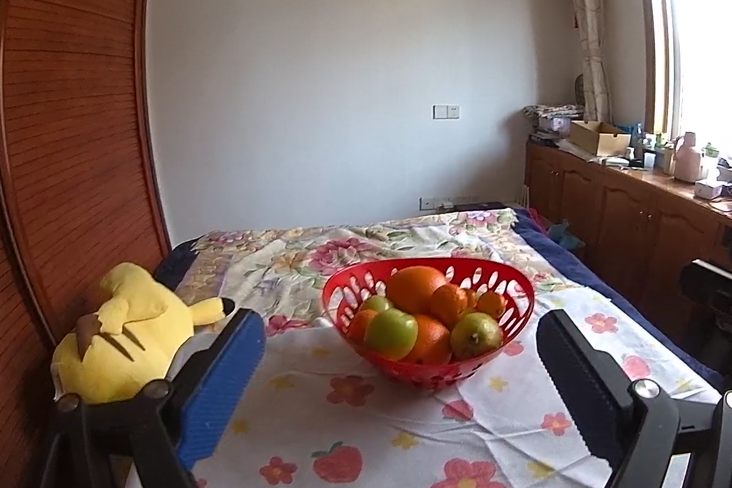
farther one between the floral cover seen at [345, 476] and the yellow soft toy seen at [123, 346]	the yellow soft toy
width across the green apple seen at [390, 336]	4.7 centimetres
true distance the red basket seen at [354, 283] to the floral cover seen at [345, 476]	25.1 centimetres
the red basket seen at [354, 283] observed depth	46.5 centimetres
